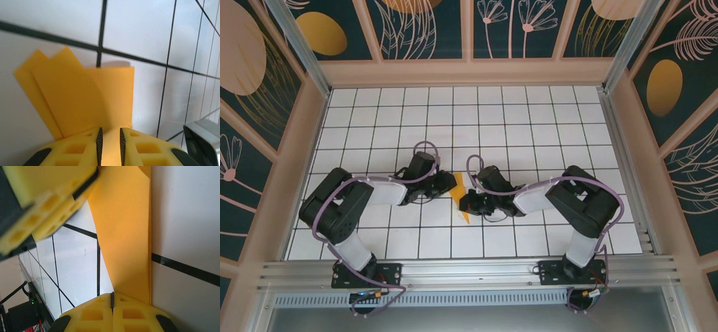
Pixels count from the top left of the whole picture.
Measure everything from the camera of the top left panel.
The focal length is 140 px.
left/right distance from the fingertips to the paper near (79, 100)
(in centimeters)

1.9 left

